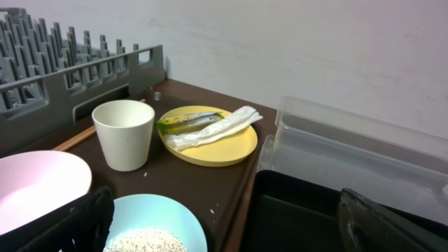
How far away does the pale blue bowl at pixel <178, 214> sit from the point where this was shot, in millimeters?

250 millimeters

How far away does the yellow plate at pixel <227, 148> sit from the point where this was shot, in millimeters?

411 millimeters

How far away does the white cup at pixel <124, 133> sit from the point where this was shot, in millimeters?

280 millimeters

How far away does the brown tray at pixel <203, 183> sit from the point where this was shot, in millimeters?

331 millimeters

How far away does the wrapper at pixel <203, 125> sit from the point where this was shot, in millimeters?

435 millimeters

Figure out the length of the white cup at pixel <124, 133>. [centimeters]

10.2 centimeters

